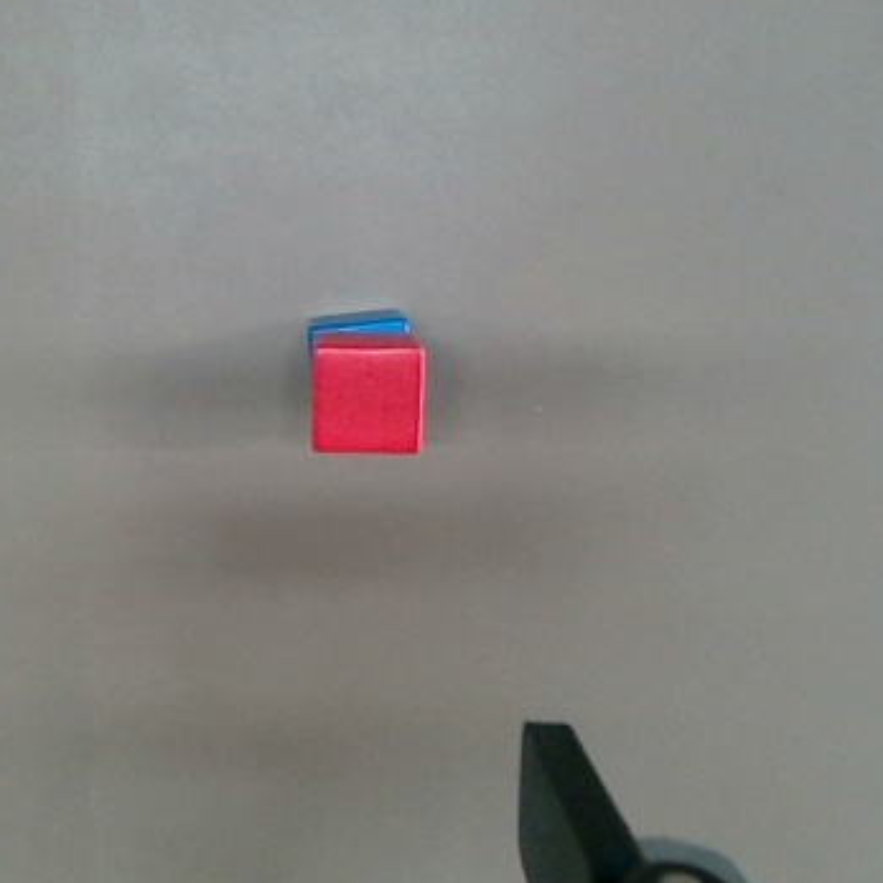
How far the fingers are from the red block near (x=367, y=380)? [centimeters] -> roughly 28.4 cm
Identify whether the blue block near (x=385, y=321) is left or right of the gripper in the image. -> right
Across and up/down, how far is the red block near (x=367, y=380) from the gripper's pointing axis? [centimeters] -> right by 4.1 cm / up by 2.9 cm
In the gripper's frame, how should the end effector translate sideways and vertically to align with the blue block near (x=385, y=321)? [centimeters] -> right by 5.3 cm / up by 5.2 cm
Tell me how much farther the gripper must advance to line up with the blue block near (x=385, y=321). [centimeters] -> roughly 32.6 cm
